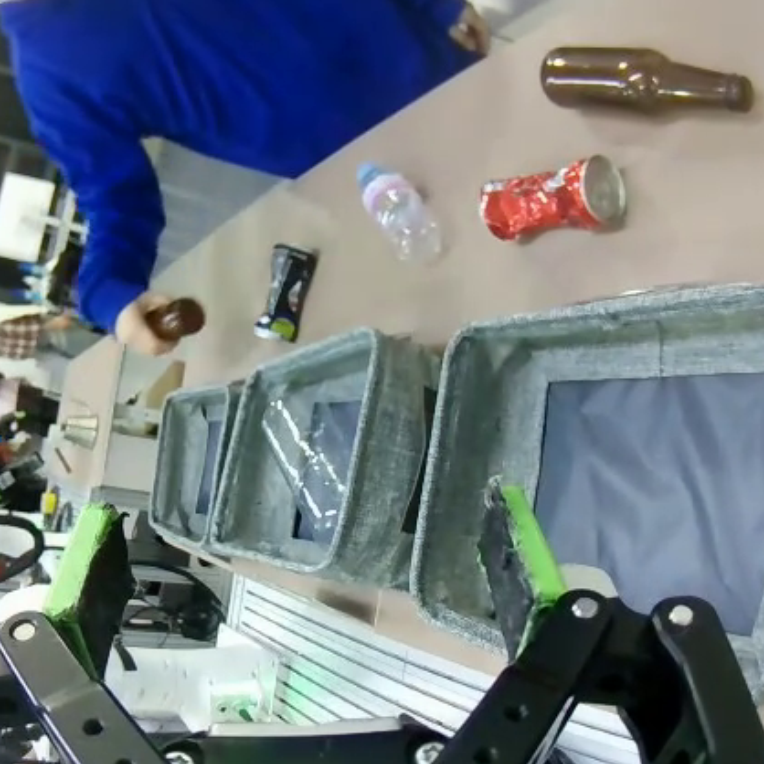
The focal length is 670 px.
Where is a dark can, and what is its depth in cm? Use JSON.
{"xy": [293, 265], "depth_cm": 87.8}
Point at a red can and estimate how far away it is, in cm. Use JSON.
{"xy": [582, 196], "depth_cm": 44.3}
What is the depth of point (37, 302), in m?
5.125
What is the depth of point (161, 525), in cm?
102.2
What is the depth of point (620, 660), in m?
0.096
